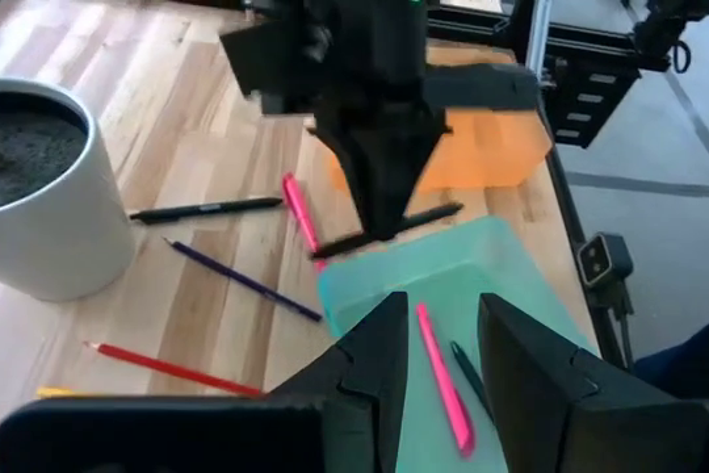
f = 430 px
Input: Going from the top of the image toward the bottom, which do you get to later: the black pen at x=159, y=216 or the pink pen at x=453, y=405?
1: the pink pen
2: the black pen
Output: 1
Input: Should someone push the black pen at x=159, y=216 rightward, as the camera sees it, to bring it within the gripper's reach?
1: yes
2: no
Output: 1
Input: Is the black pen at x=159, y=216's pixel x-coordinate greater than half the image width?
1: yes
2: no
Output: 2
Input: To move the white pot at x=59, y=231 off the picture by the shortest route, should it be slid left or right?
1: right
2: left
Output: 2
